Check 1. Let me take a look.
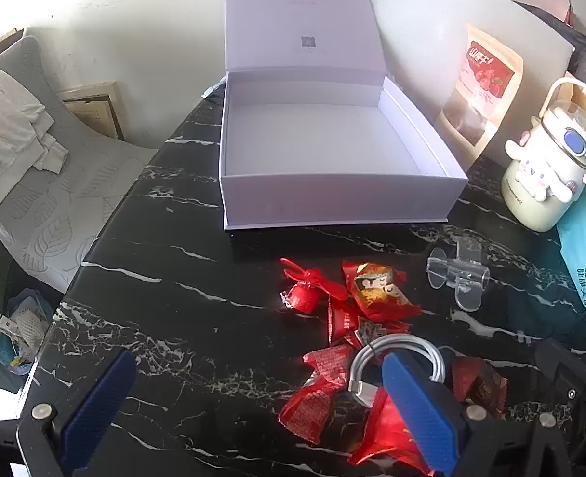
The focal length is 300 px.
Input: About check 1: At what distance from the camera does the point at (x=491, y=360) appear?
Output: 8.0 inches
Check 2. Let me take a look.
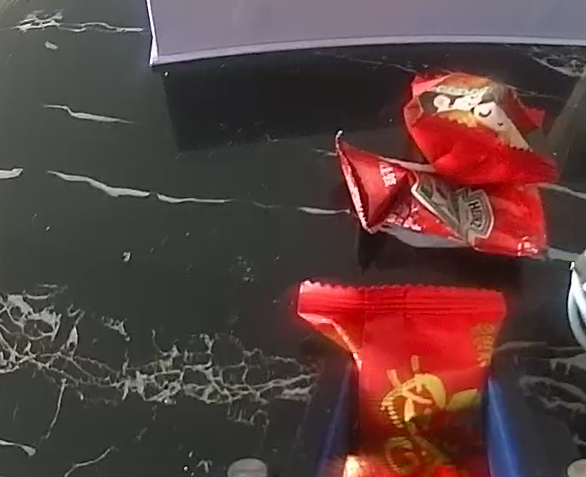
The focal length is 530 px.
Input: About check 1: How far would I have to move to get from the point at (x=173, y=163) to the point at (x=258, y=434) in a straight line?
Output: 11.4 inches
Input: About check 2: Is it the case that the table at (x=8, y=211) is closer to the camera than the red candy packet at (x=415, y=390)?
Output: No
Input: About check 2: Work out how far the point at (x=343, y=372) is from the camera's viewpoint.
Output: 4.3 inches
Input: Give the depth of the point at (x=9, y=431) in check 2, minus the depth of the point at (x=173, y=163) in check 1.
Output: -7.1 inches
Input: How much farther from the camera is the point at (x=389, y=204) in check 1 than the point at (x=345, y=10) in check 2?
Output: 1.8 inches
